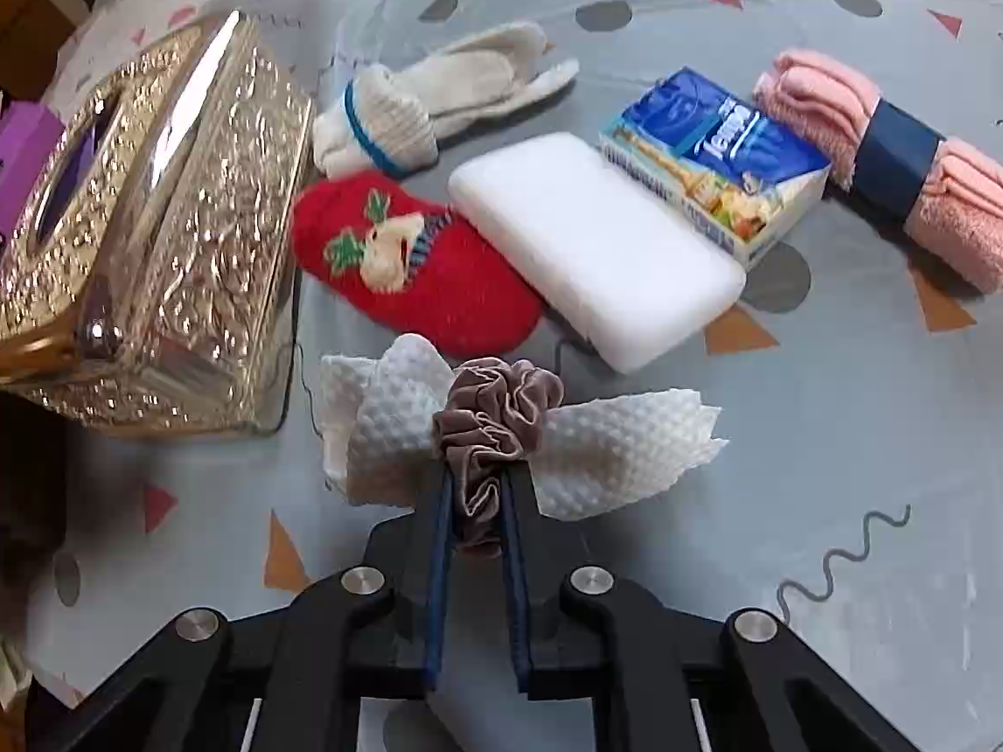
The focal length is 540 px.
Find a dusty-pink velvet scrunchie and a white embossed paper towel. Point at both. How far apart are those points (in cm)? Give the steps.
Dusty-pink velvet scrunchie: at (493, 426), depth: about 12.0 cm
White embossed paper towel: at (601, 443), depth: about 12.5 cm
Difference in the image plane: about 2.7 cm
Depth difference = 12.5 - 12.0 = 0.5 cm
Distance = sqrt(difference in the image plane^2 + depth difference^2) = sqrt(2.7^2 + 0.5^2) = 2.7 cm
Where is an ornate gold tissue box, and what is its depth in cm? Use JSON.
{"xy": [155, 238], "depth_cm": 14.8}
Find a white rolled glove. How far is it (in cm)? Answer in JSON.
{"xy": [435, 98], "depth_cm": 21.5}
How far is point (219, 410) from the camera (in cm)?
18.0
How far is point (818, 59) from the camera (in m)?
0.150
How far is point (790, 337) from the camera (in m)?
0.158
